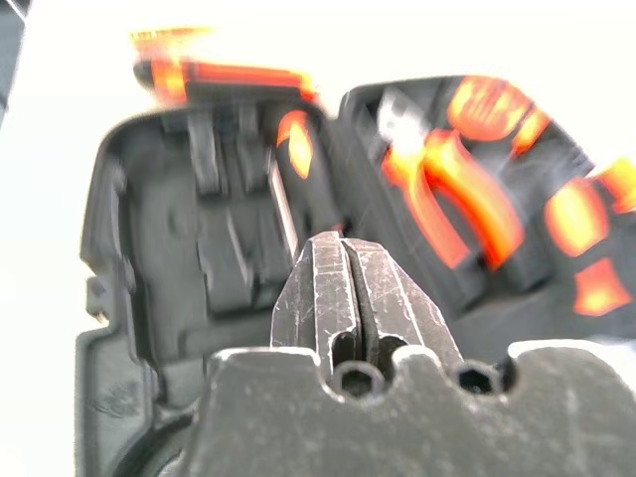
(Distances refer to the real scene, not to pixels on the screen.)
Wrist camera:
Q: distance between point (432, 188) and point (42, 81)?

11.4 inches.

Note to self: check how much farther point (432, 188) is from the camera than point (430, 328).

6.6 inches.

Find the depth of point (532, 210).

8.5 inches.

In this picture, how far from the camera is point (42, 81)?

11.4 inches.

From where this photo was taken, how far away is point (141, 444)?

5.9 inches.

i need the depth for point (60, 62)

12.0 inches.

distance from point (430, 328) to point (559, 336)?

5.9 inches.

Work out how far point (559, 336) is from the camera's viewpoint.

7.1 inches.

